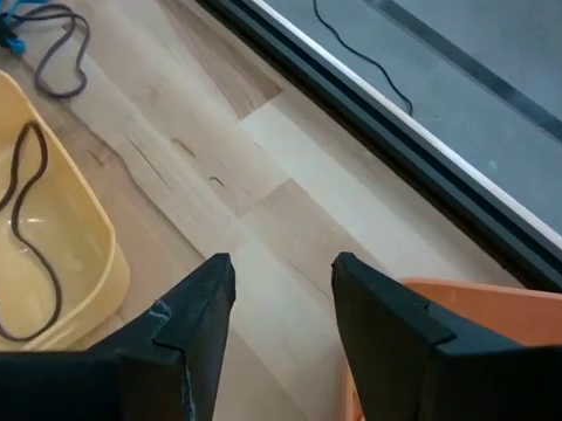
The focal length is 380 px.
(1) Depth ordering question: the orange basket at 488,306 in front of the point at 15,154 relative to the camera? Yes or no?
Solution: yes
(2) ok so the point at 125,313 and the point at 377,99, which one is further away from the camera in this shot
Solution: the point at 377,99
(3) Guess how far the point at 357,206 is from the lens.
Solution: 9.4 inches
(4) Guess how far the point at 374,194 is from the lens.
Solution: 9.6 inches
(5) Depth of the point at 307,129 from the viewer?
Solution: 10.2 inches
